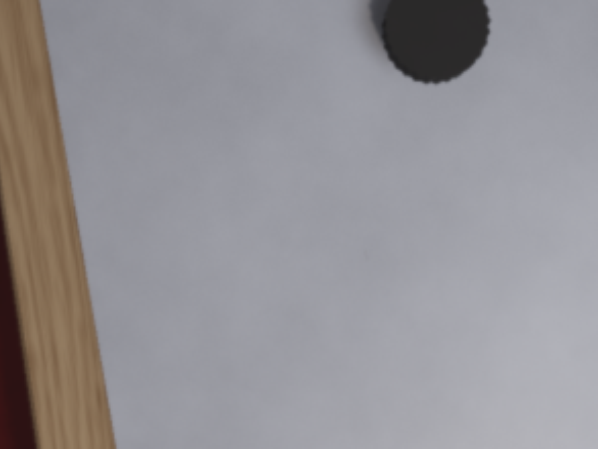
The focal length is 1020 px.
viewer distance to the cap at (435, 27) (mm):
352
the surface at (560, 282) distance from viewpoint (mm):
371
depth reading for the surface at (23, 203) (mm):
376
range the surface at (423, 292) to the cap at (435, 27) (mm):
94
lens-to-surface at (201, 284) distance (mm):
373
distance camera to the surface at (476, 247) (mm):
371
